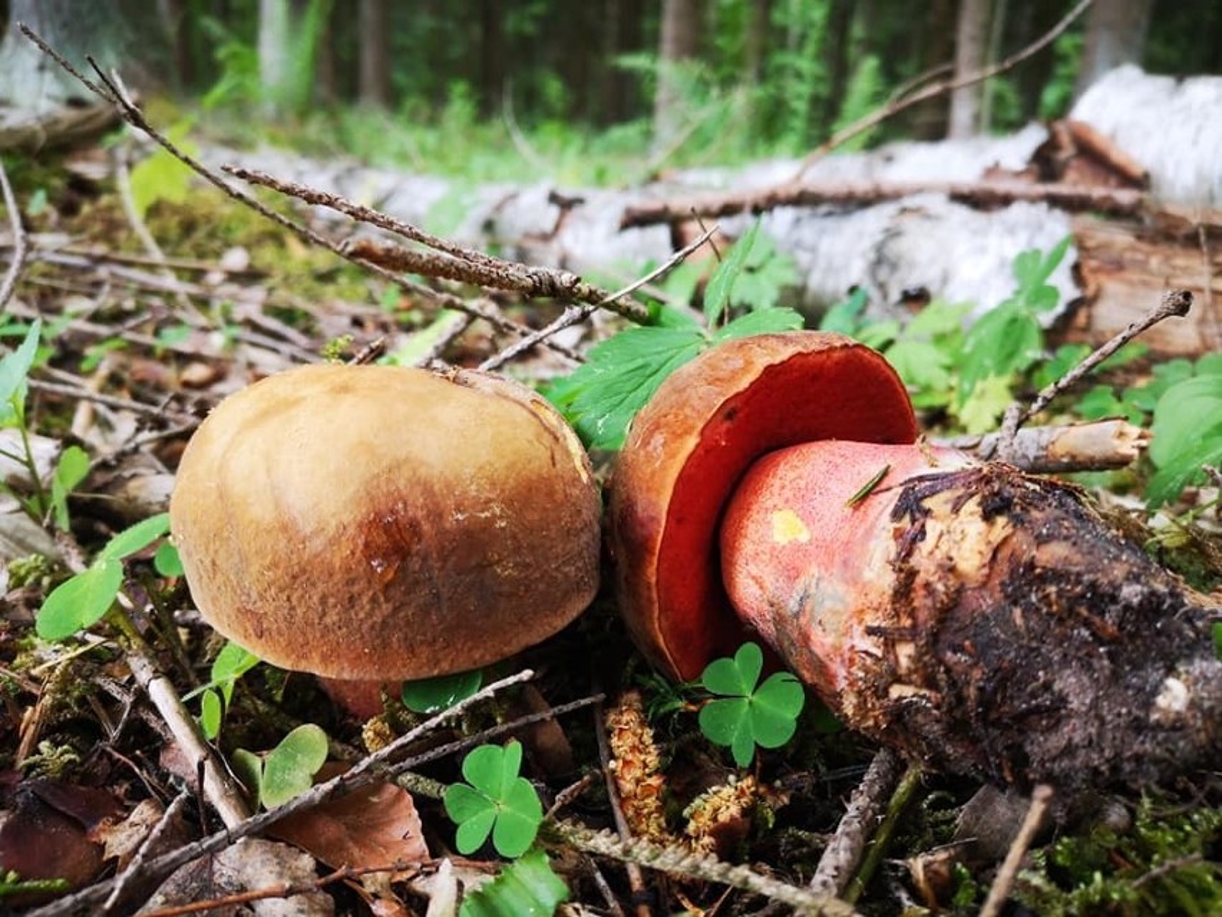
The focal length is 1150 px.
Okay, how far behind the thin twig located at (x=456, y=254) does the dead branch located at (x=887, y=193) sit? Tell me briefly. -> Something like 264 millimetres.
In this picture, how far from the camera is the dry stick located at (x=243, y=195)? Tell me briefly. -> Somewhere near 327 millimetres.
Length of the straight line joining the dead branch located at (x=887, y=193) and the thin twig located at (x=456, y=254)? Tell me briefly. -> Estimated: 327 millimetres.
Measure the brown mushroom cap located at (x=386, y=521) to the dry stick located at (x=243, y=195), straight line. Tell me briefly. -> About 128 millimetres.
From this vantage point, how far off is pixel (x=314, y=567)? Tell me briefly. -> It's about 254 millimetres away.
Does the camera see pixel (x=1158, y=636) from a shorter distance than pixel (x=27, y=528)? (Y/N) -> Y
